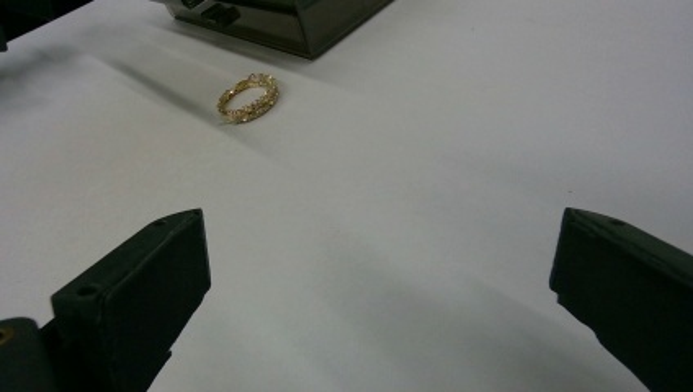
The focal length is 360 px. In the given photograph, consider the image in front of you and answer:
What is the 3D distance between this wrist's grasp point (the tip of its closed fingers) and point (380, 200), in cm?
5.1

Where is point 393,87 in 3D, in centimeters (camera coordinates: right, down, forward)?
(2.9, -6.6, 21.6)

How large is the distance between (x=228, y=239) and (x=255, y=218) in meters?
0.016

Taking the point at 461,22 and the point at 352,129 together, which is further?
the point at 461,22

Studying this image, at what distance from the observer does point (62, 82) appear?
34.9cm

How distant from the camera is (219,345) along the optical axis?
0.135m

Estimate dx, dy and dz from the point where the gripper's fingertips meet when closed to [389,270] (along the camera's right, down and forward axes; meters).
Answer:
(0.008, 0.023, 0.027)

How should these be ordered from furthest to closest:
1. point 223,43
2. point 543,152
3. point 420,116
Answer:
1. point 223,43
2. point 420,116
3. point 543,152

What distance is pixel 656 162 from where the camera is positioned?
0.467 ft

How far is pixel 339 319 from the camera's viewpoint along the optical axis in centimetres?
13.1

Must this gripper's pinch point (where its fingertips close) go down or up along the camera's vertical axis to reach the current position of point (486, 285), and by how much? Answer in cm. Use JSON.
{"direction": "down", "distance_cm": 2.5}

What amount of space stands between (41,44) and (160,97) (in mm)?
314

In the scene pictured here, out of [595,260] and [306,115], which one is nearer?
[595,260]

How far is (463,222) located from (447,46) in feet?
0.459

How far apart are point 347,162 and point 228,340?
98 millimetres

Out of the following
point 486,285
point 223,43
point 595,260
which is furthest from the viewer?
point 223,43

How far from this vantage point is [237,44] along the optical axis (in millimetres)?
309

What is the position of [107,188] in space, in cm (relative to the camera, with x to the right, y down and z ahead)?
(-14.7, -0.4, 21.8)

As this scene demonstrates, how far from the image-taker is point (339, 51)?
0.851 feet

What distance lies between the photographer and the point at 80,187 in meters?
0.225

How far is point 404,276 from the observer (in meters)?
0.136

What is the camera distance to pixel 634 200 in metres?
0.134

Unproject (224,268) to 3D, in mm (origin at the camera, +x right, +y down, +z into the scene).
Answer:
(-54, 33, 158)

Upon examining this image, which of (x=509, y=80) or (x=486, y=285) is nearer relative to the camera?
(x=486, y=285)

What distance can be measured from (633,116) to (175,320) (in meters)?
0.197

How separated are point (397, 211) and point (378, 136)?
52 mm

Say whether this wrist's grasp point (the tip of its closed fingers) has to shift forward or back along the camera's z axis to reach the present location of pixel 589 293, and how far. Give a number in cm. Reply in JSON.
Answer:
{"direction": "back", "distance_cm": 3.5}
